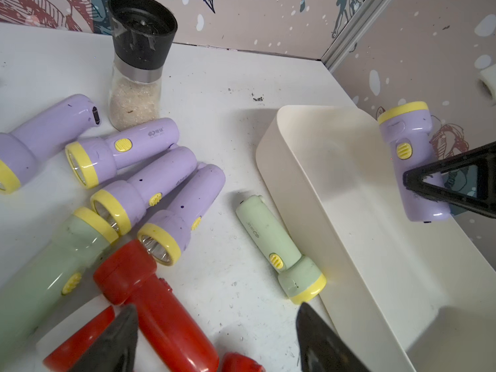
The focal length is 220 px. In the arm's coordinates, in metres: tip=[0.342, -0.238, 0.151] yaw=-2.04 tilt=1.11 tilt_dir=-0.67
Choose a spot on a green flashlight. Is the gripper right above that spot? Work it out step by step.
Green flashlight: at (301, 278)
Where the gripper would land: (167, 329)
Offset right in the picture ≈ 0.135 m
Offset up in the picture ≈ 0.045 m
Picture right, in the arm's axes = (cos(yaw), sin(yaw)) = (cos(-2.04), sin(-2.04)) = (-0.452, -0.892)
Picture up, in the arm's axes = (-sin(yaw), cos(yaw)) = (0.892, -0.452)
Move = offset right × picture right + offset up × picture up = 0.135 × (-0.452, -0.892) + 0.045 × (0.892, -0.452) = (-0.021, -0.141) m
Goal = tip + move = (0.342, -0.238) + (-0.021, -0.141) = (0.321, -0.379) m
Distance to move = √((-0.021)² + (-0.141)²) = 0.143 m
Lined up (within 0.02 m)? 0.143 ≥ 0.02, so no
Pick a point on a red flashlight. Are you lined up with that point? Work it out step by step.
Red flashlight: at (242, 371)
Where the gripper would land: (167, 329)
Offset right in the picture ≈ 0.066 m
Offset up in the picture ≈ -0.026 m
Picture right, in the arm's axes = (cos(yaw), sin(yaw)) = (cos(-2.04), sin(-2.04)) = (-0.452, -0.892)
Picture up, in the arm's axes = (-sin(yaw), cos(yaw)) = (0.892, -0.452)
Move = offset right × picture right + offset up × picture up = 0.066 × (-0.452, -0.892) + (-0.026) × (0.892, -0.452) = (-0.053, -0.047) m
Goal = tip + move = (0.342, -0.238) + (-0.053, -0.047) = (0.289, -0.285) m
Distance to move = √((-0.053)² + (-0.047)²) = 0.071 m
Lined up (within 0.02 m)? 0.071 ≥ 0.02, so no
